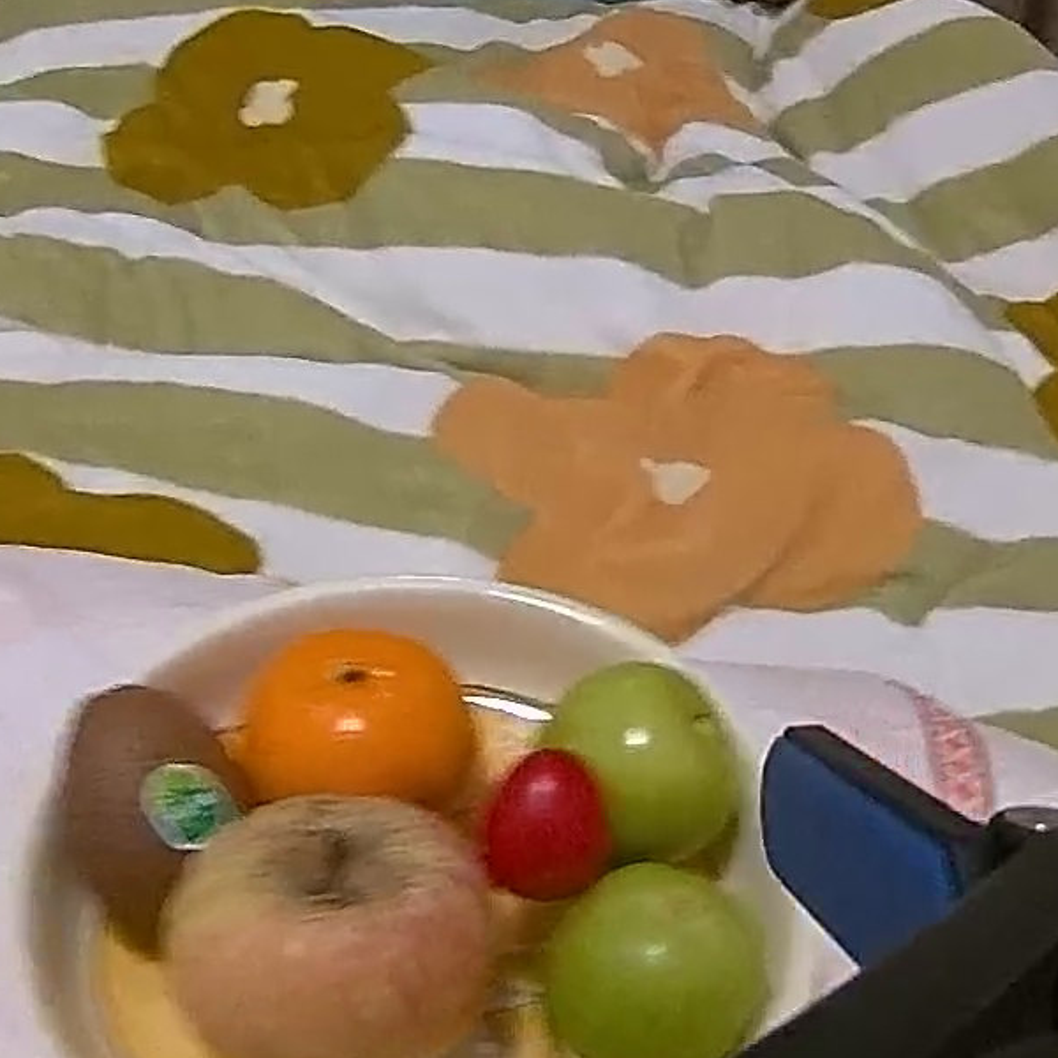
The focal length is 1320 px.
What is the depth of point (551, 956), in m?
0.28
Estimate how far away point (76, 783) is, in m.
0.32
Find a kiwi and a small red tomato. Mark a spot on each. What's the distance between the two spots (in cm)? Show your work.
Kiwi: pixel (154, 780), depth ≈ 31.0 cm
Small red tomato: pixel (545, 836), depth ≈ 28.3 cm
Gap in the image plane ≈ 9.1 cm
Depth gap = 31.0 − 28.3 = 2.7 cm
Distance = √(gap in the image plane² + depth gap²) = √(9.1² + 2.7²) = 9.5 cm
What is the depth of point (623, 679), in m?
0.32
